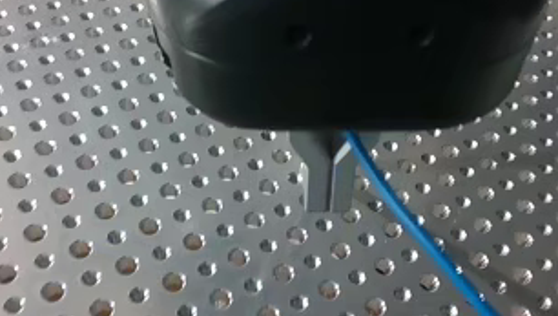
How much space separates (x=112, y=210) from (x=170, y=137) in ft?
0.154

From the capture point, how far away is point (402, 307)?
228mm

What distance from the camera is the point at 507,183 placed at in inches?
10.99

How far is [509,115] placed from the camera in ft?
1.015

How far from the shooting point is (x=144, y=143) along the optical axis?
0.265 meters

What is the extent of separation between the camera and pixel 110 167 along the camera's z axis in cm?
25.2

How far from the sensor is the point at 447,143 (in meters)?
0.289

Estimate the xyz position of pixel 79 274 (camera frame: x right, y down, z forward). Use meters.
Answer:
(-0.078, 0.046, 0.218)

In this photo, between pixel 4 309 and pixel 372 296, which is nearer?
pixel 4 309

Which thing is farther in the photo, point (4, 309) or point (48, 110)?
point (48, 110)

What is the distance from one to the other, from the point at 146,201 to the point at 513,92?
21.7 centimetres

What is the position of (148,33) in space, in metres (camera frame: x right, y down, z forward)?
(-0.072, -0.069, 0.310)

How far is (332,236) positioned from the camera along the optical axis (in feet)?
0.803

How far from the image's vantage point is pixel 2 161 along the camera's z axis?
0.246 meters

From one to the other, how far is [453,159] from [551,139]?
0.208 ft

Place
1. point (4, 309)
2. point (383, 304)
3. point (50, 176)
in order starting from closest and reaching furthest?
point (4, 309), point (383, 304), point (50, 176)

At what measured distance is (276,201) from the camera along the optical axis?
0.253 meters

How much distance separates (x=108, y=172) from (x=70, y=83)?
59 millimetres

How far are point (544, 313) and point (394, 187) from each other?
84mm

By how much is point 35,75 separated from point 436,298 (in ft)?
0.715

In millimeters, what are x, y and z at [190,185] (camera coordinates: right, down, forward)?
(-40, 12, 252)

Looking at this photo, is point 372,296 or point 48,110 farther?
point 48,110

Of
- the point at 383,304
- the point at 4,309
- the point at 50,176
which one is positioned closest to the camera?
the point at 4,309
